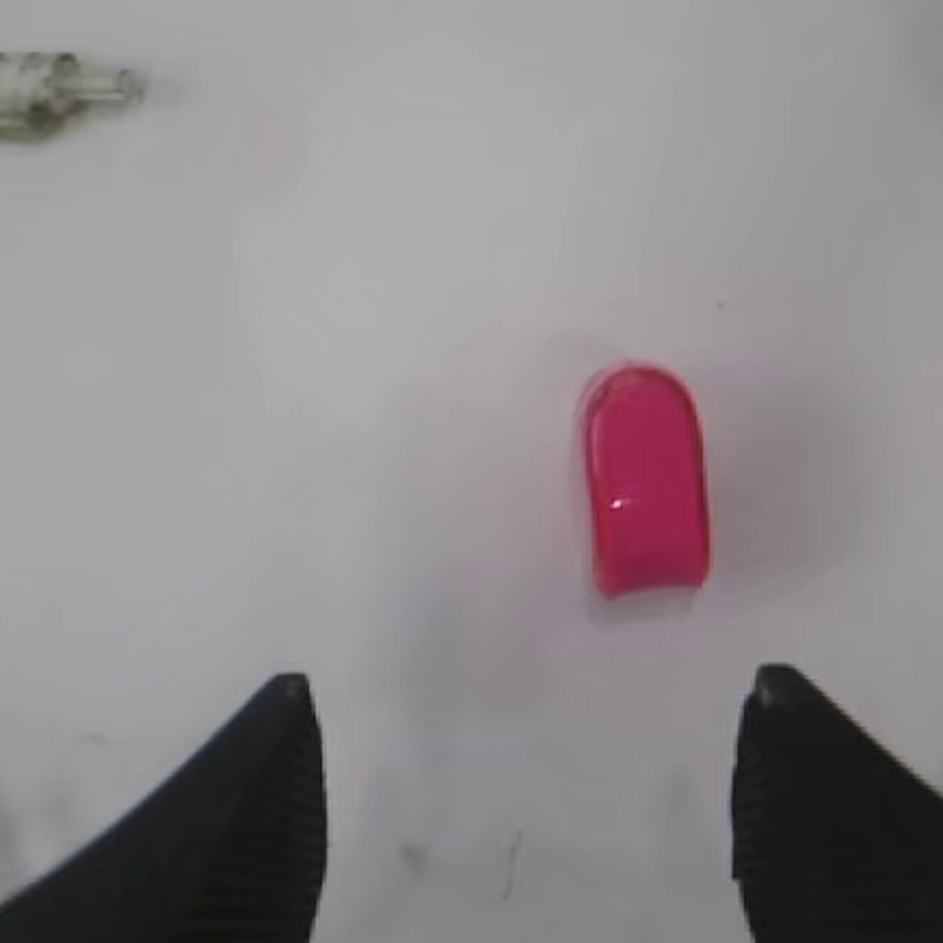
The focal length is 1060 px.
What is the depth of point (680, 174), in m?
0.207
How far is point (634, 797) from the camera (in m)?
0.200
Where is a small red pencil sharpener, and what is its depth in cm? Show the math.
Position in the image: (645, 453)
Edges: (636, 365), (655, 587)
Span in the image = sqrt((655 - 636)^2 + (587 - 365)^2) = 223 px
Real span: about 3.7 cm
Distance = focal length * real span / span in the image = 1060 * 3.7 / 223 = 17.6 cm
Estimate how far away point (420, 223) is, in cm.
20.7
